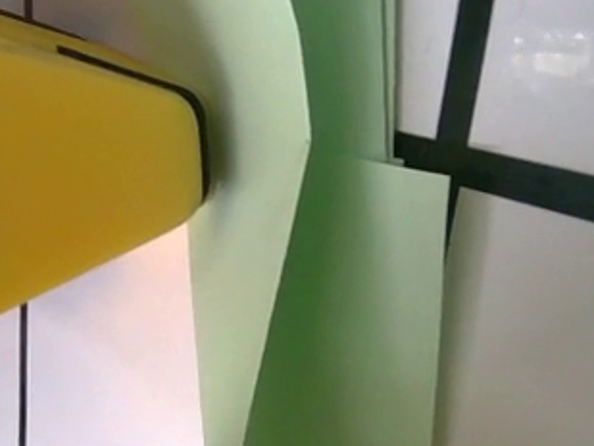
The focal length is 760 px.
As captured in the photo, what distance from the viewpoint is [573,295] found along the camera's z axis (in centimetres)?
7.1

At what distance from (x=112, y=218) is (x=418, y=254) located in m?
0.033

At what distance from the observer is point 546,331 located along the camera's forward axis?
0.241 feet

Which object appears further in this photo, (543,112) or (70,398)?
(70,398)

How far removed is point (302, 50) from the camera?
89 mm

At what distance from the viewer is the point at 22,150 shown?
7.6 centimetres

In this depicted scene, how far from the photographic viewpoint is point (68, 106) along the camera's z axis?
7.9 centimetres

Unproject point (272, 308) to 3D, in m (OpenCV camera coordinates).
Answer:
(-0.003, 0.010, 0.091)

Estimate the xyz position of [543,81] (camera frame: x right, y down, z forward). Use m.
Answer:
(0.022, -0.013, 0.072)

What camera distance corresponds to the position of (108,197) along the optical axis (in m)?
0.083

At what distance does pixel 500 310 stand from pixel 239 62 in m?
0.042

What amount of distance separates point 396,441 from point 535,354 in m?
0.020

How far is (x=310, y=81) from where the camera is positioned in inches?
3.51

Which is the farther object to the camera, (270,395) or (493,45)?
(270,395)

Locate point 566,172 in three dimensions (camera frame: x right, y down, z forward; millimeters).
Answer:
(24, -4, 71)

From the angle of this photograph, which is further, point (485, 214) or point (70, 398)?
point (70, 398)

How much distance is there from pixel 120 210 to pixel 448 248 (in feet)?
0.117

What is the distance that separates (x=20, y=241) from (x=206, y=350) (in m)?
0.035

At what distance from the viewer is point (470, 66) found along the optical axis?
7.7 centimetres

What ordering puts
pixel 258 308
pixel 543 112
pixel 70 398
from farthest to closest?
pixel 70 398 → pixel 258 308 → pixel 543 112

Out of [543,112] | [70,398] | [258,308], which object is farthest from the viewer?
[70,398]

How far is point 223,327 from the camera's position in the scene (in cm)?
9.9

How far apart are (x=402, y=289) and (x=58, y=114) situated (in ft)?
0.135
